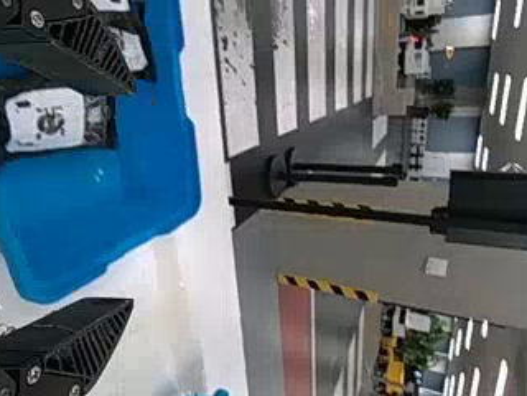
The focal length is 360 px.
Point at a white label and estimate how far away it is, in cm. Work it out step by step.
Pixel: (46, 111)
Endpoints: (9, 122), (84, 117)
Apparent size = sqrt((84 - 9)^2 + (122 - 117)^2) = 75 px
Real size ≈ 6.2 cm
Distance from the camera = focal length * real size / apparent size = 360 * 6.2 / 75 = 29.8 cm
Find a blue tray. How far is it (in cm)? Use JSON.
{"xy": [78, 203], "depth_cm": 39.2}
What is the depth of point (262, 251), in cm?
263.1
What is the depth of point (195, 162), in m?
0.451
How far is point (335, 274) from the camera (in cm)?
267.7
